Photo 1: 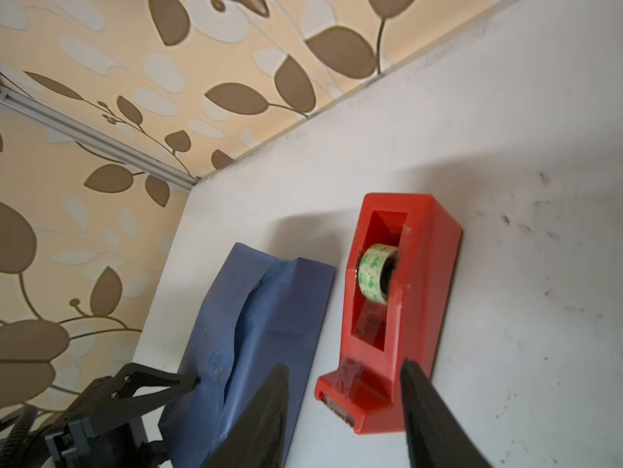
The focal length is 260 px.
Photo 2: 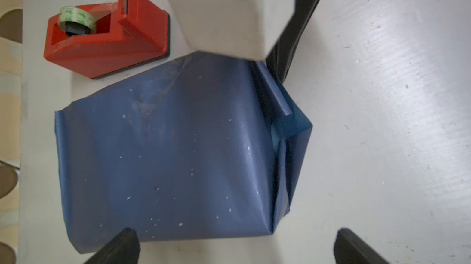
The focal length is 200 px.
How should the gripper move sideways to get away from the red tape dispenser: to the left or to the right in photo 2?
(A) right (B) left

(A) right

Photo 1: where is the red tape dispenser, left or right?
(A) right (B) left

(A) right

